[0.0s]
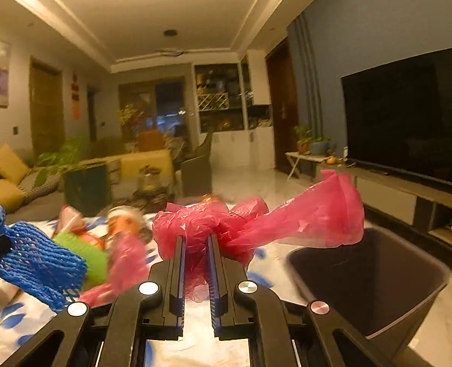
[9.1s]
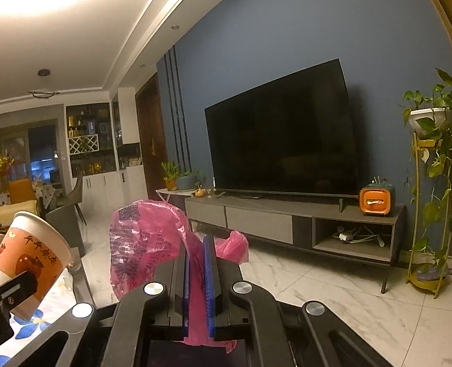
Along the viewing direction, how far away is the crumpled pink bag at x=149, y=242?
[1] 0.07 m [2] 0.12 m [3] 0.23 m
[2] 0.12 m
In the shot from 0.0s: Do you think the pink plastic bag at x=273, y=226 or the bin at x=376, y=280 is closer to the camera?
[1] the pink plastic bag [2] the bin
[1] the pink plastic bag
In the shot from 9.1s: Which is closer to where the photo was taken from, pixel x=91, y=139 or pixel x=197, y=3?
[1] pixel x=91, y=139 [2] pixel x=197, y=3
[2] pixel x=197, y=3
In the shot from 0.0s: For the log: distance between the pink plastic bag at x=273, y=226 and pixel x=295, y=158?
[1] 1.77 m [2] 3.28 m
[2] 3.28 m
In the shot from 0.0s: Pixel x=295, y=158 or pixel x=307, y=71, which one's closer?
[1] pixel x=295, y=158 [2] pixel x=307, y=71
[2] pixel x=307, y=71
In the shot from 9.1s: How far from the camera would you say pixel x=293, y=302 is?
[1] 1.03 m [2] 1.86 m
[1] 1.03 m
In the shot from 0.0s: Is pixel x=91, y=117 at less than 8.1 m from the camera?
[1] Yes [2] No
[1] Yes
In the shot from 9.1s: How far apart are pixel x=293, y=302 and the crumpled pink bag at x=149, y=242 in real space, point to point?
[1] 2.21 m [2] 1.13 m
[2] 1.13 m
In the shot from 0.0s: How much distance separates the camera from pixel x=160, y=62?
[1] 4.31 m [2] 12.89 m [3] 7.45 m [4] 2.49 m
[1] 4.31 m
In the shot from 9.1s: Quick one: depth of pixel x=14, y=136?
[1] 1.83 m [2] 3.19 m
[2] 3.19 m
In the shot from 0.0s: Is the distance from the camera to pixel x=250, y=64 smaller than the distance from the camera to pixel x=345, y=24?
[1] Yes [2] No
[2] No
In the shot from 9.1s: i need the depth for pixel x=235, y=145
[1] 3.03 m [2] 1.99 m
[2] 1.99 m
